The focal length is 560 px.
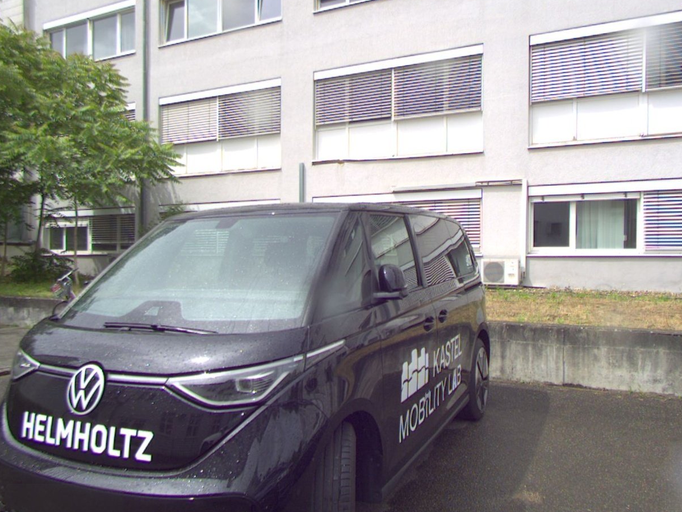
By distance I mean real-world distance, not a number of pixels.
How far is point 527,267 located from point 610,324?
5.55 meters

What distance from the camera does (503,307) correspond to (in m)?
8.12

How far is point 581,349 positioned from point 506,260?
547cm

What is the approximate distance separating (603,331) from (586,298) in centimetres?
329

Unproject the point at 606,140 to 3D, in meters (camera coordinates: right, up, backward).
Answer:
(5.29, 2.21, -11.32)

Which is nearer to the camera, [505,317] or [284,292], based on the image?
[284,292]

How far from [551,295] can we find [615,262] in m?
2.27

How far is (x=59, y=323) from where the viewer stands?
10.3 feet

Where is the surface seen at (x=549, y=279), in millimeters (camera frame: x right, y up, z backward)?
(4357, -474, -11822)

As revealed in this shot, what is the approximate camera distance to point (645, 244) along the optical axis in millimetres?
11077

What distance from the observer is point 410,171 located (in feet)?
43.2

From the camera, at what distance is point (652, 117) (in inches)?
440

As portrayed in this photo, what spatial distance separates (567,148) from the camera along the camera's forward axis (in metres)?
11.7

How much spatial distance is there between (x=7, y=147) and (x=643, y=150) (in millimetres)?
13008

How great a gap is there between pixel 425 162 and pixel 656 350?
7.61 m

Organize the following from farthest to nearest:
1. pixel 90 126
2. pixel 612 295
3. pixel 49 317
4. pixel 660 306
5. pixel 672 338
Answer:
pixel 90 126
pixel 612 295
pixel 660 306
pixel 672 338
pixel 49 317

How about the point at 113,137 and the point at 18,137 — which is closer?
the point at 18,137

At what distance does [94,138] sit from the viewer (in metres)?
12.6

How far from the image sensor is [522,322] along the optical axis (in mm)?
6794

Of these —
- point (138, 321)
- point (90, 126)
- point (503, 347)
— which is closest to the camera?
point (138, 321)

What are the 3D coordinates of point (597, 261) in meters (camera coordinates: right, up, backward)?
(5.15, -0.11, -11.43)

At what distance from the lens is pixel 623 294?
10205 mm
